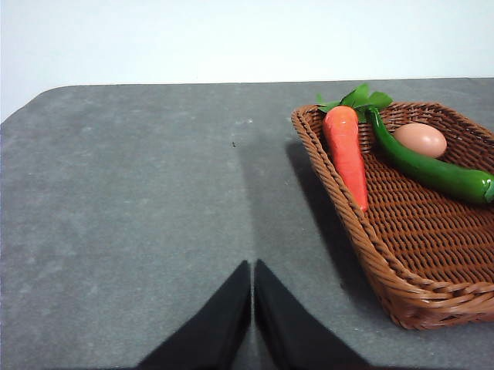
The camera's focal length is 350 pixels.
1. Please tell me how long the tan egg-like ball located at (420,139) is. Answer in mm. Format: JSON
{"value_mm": 55}
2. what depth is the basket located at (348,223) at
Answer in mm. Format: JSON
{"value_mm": 241}
